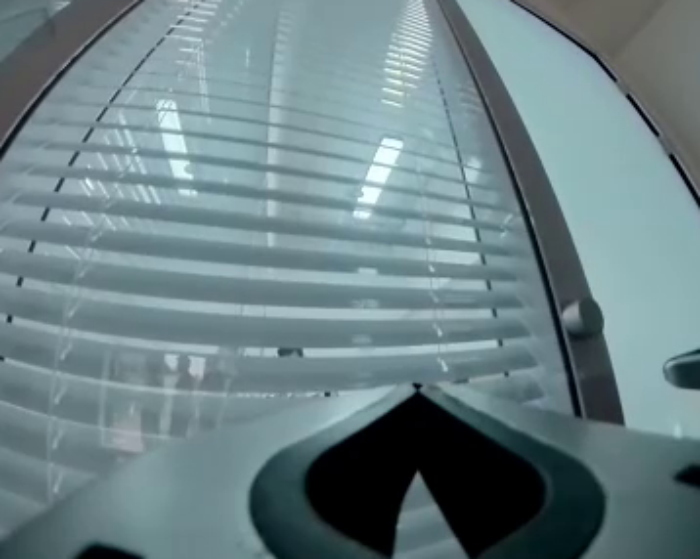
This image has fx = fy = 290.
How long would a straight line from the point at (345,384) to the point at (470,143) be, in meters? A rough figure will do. roughly 0.23 m
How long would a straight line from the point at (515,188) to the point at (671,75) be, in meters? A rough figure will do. roughly 1.51 m
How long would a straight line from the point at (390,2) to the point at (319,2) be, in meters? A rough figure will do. roughly 0.13 m
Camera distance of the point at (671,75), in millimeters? roughly 604 mm
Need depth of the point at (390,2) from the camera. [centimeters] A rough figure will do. roughly 34 cm
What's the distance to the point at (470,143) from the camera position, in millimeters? roughly 240 mm
